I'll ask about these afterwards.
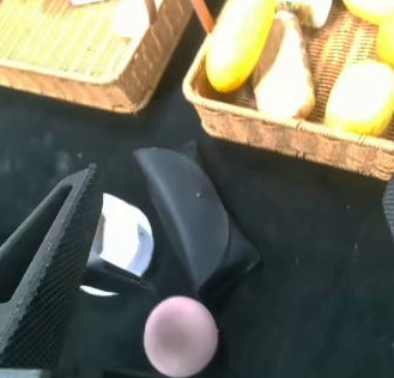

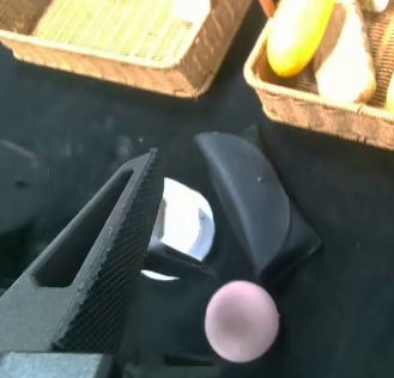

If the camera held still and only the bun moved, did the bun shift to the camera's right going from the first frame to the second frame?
yes
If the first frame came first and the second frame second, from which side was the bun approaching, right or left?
left
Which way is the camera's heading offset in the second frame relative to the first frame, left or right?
left
